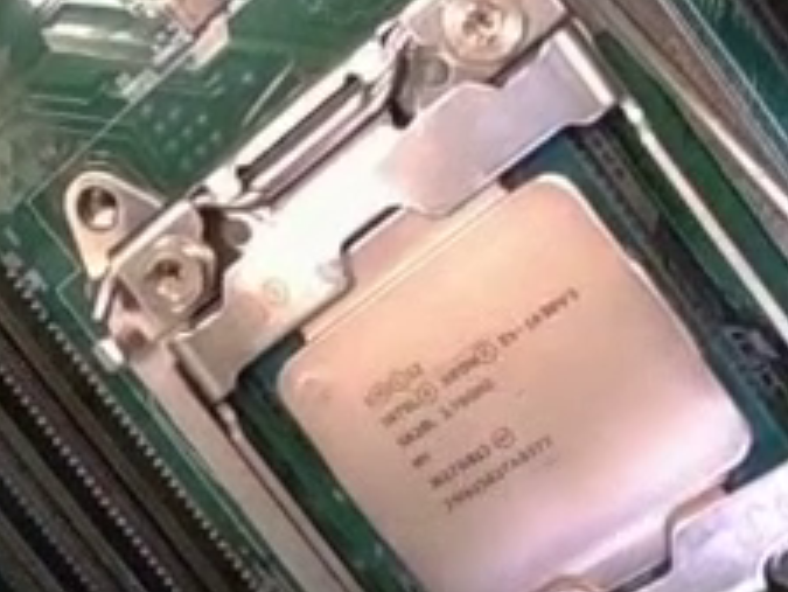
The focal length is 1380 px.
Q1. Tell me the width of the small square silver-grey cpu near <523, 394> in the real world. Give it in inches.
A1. about 1.7 in

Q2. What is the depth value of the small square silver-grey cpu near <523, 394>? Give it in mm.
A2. about 155 mm

